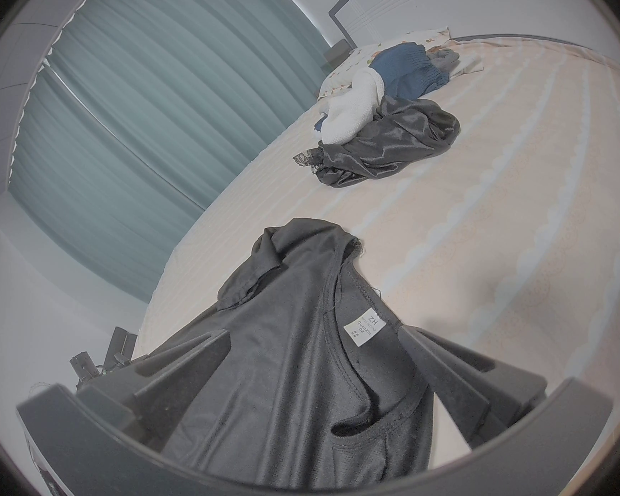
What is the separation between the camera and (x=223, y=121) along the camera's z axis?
114.5 centimetres

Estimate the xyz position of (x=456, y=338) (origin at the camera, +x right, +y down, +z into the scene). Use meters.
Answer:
(0.103, 0.065, 0.103)

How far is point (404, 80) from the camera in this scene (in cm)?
26.4

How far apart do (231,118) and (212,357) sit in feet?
5.201

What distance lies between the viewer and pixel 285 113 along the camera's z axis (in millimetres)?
1240

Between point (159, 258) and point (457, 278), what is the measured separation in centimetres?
229.8

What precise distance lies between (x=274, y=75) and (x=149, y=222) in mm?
1671

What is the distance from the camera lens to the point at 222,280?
371 mm

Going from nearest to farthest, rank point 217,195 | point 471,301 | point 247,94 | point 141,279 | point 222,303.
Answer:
point 471,301 < point 222,303 < point 247,94 < point 217,195 < point 141,279

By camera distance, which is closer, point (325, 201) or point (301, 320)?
point (301, 320)

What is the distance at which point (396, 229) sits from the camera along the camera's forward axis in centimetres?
18.3

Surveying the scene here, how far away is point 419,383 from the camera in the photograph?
9.8 cm

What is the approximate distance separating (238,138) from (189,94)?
0.515m

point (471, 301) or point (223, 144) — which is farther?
point (223, 144)

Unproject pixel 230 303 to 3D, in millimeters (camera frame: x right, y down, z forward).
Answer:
(-124, 87, 272)

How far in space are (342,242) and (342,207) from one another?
75 millimetres

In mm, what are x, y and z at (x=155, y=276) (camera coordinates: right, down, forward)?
(-1782, 346, 1744)

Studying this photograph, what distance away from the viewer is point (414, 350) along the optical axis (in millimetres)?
75

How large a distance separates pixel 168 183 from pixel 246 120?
831 millimetres

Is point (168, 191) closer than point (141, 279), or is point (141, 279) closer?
point (168, 191)

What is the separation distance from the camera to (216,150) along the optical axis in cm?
125.5

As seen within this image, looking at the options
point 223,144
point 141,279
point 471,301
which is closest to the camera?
point 471,301

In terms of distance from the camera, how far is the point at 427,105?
0.181 metres
